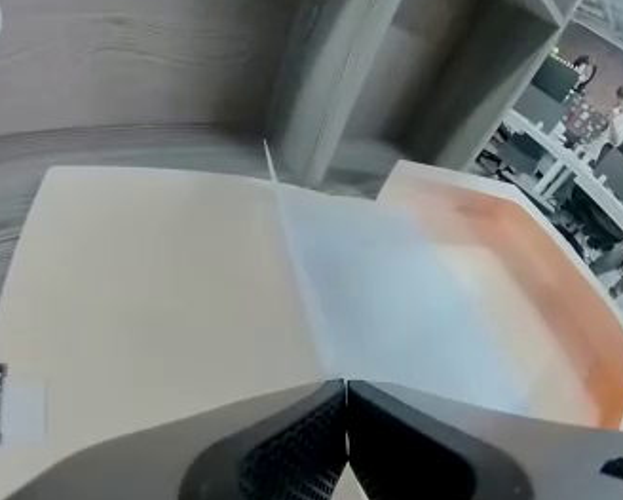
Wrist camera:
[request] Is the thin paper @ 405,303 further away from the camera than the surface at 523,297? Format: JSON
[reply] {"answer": false}
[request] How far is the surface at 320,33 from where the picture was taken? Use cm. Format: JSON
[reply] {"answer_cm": 22.1}
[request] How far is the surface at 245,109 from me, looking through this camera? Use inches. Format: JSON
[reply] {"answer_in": 12.5}
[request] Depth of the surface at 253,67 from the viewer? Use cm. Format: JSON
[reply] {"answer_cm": 28.0}
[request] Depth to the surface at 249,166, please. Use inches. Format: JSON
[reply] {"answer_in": 11.1}
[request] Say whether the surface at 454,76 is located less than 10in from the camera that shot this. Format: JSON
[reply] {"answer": false}
